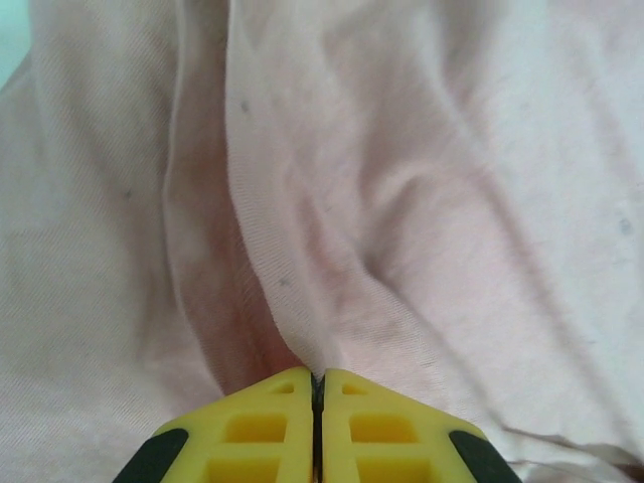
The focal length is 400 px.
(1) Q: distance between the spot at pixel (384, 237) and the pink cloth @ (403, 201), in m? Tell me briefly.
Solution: Just about 0.015 m.
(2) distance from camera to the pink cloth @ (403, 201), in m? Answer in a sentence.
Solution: It's 0.144 m away.
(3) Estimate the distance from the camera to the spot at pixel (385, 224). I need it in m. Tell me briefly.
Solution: Depth: 0.143 m.
